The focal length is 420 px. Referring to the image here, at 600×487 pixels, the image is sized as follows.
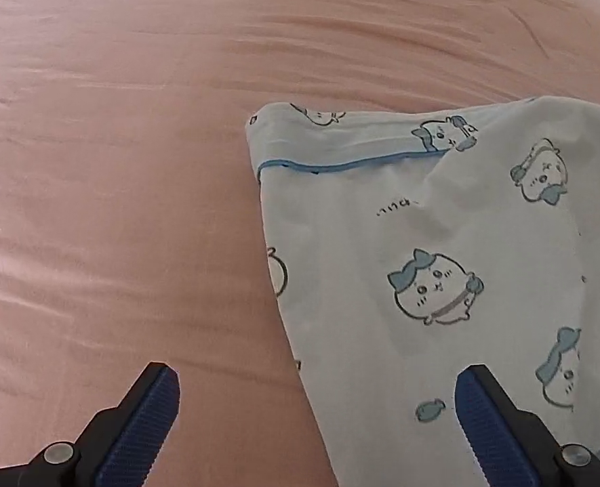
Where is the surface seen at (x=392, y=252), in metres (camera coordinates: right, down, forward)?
(0.038, 0.004, 0.168)

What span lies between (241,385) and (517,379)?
102mm

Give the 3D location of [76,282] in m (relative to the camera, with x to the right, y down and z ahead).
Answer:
(-0.092, 0.015, 0.154)

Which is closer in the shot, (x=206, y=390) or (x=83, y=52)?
(x=206, y=390)

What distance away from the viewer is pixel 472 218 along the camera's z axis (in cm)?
18.0

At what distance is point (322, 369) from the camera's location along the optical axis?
0.461ft

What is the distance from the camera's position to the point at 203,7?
27.8cm

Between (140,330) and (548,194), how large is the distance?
196mm

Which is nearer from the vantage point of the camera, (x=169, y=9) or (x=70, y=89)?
(x=70, y=89)

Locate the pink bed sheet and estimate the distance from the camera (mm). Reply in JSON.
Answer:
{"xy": [118, 129], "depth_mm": 202}

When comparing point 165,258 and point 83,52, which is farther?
point 83,52

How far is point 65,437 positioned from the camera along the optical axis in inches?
4.78

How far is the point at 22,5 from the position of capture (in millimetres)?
308

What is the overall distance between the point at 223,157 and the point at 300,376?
108 mm

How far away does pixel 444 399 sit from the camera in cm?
13.5

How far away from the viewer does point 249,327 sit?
0.488 ft

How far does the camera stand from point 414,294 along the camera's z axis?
15.8 centimetres

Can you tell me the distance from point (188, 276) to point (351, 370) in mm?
71
